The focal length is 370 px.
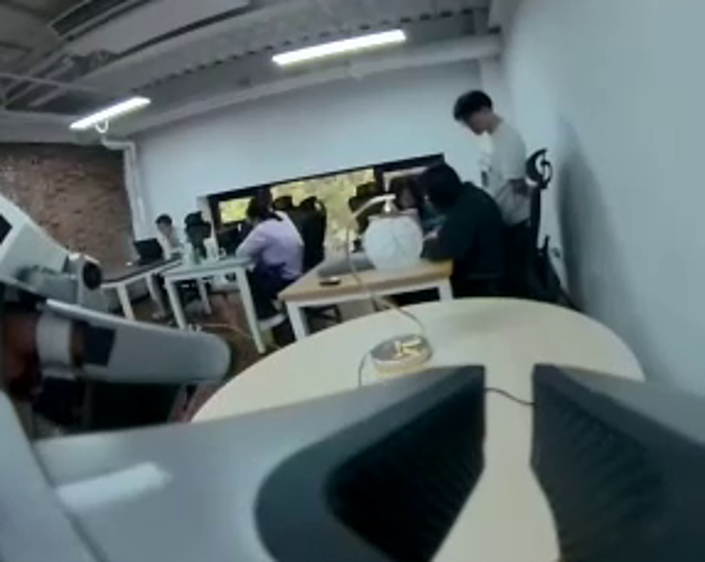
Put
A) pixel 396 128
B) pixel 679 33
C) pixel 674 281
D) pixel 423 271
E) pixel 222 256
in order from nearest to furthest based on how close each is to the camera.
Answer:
1. pixel 679 33
2. pixel 674 281
3. pixel 423 271
4. pixel 222 256
5. pixel 396 128

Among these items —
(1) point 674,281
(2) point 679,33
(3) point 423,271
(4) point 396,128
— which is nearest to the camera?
(2) point 679,33

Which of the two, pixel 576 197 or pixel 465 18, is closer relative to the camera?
pixel 576 197

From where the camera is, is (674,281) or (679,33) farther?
(674,281)

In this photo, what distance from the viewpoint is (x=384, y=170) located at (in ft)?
14.41

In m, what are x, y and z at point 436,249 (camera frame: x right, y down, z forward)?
(0.393, -0.148, 1.777)

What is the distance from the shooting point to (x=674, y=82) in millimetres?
595

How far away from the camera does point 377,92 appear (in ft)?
13.72

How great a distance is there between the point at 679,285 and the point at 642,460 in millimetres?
1178

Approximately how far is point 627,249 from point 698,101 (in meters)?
0.78

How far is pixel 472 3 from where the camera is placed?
3.24 metres

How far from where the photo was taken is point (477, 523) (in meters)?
0.44

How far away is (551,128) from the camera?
197.1 cm

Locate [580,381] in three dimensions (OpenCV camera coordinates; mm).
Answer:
(59, 31, 88)

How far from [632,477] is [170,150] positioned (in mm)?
6000

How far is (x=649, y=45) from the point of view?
65.4 centimetres

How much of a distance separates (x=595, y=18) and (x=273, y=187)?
4.33 m

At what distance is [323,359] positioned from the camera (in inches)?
42.08

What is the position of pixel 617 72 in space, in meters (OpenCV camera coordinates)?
(0.870, -0.707, 0.896)

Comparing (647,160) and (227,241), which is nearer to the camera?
(647,160)

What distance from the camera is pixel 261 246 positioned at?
10.525 feet

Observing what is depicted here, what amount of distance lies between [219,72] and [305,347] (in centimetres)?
459.9

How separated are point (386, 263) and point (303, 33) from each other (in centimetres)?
398.0
